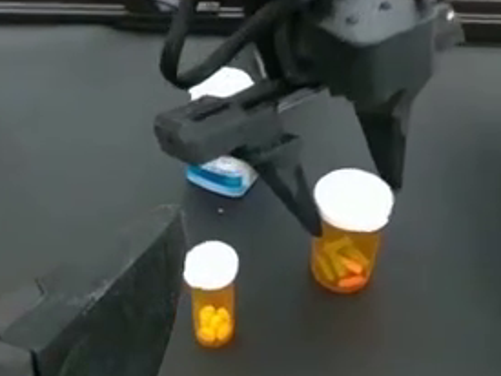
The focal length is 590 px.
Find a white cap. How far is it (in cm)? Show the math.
Location: (352, 192)
Edges: (316, 199), (392, 199)
Apparent span = 392 - 316 = 76 px
Physical span: about 4.4 cm
Depth = focal length * physical span / apparent span = 590 * 4.4 / 76 = 34.2 cm
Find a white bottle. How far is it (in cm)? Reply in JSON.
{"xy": [226, 176], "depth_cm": 41.5}
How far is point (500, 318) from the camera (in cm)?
36.2
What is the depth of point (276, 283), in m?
0.37
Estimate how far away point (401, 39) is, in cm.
25.8
